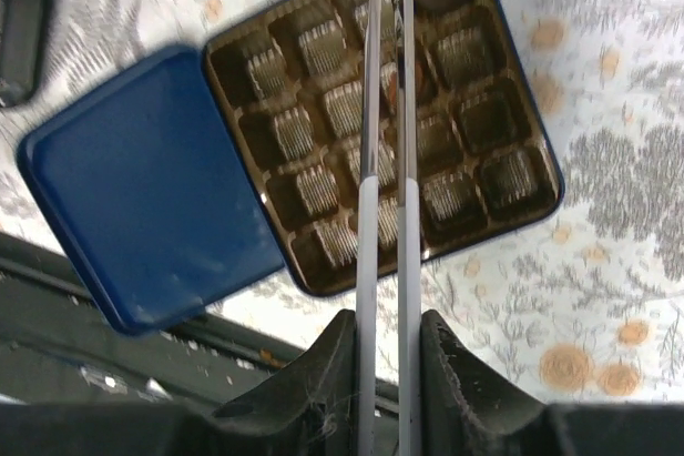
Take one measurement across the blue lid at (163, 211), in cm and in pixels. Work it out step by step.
True span ≈ 18.7 cm
Edge pixels: (96, 88), (212, 300)
Span in the image = √((212 - 96)² + (300 - 88)²) = 242 px
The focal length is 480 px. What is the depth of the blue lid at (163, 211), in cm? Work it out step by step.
Depth = focal length · true span / span in the image = 480 · 18.7 / 242 = 37.1 cm
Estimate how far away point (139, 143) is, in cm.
37.5
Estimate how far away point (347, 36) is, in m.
0.313
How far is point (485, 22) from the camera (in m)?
0.282
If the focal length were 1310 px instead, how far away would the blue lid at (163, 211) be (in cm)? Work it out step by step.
Depth = focal length · true span / span in the image = 1310 · 18.7 / 242 = 101.2 cm
